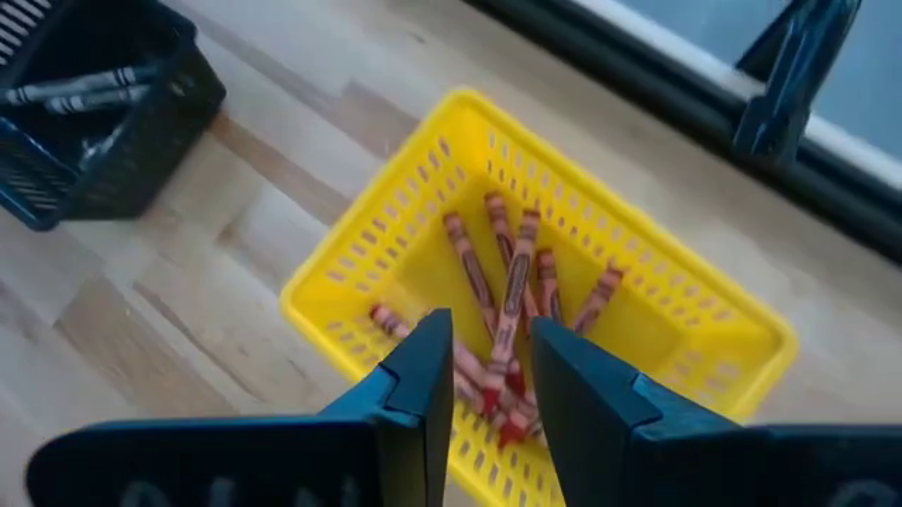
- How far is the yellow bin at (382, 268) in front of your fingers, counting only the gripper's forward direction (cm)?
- The yellow bin at (382, 268): 10.3 cm.
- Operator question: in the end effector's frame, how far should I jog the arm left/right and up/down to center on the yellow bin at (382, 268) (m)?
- You'd move 0.047 m left and 0.026 m down.
